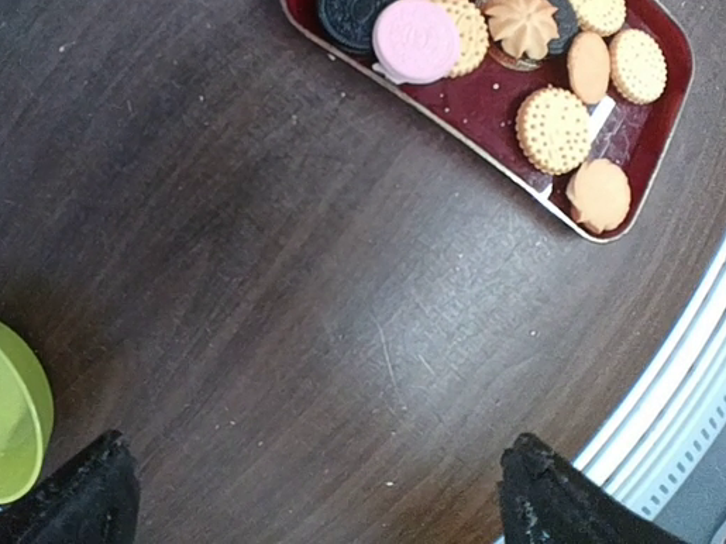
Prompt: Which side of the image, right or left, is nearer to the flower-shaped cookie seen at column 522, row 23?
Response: right

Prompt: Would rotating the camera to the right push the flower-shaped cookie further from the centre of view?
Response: no

